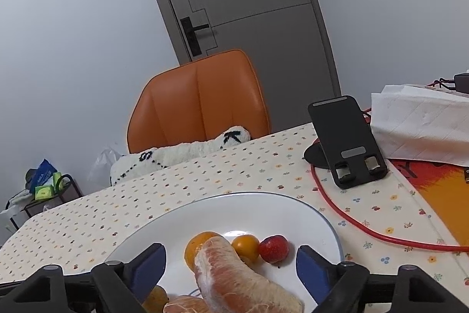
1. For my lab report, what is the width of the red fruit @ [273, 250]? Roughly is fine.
Approx. 24mm.
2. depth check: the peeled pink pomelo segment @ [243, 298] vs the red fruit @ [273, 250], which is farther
The red fruit.
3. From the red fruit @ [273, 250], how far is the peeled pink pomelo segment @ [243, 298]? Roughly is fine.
Approx. 80mm.
